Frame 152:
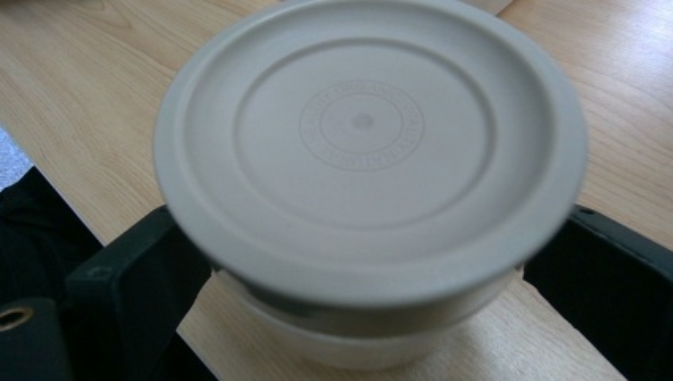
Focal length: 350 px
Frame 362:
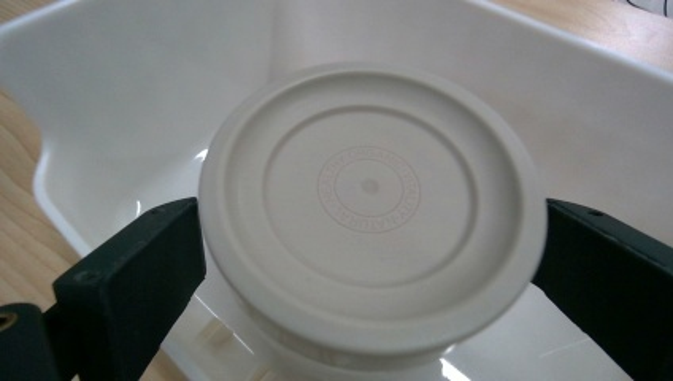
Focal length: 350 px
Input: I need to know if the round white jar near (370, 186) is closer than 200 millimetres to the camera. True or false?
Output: true
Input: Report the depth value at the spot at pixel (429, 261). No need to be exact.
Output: ~75 millimetres
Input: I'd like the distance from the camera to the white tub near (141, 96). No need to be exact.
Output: ~151 millimetres
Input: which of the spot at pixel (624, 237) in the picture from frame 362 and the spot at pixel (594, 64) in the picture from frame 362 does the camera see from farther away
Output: the spot at pixel (594, 64) in the picture from frame 362
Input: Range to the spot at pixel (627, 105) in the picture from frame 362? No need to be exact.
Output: ~110 millimetres
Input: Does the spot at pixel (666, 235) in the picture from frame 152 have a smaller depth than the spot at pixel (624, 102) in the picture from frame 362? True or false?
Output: false
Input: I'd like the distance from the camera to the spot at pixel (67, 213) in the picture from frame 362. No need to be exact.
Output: ~126 millimetres
